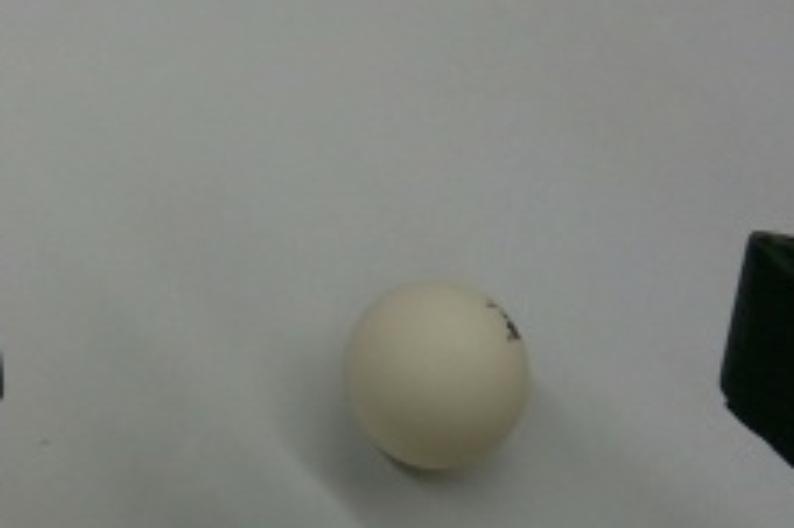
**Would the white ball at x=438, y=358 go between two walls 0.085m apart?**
Yep

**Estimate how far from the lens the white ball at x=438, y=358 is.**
15.1cm

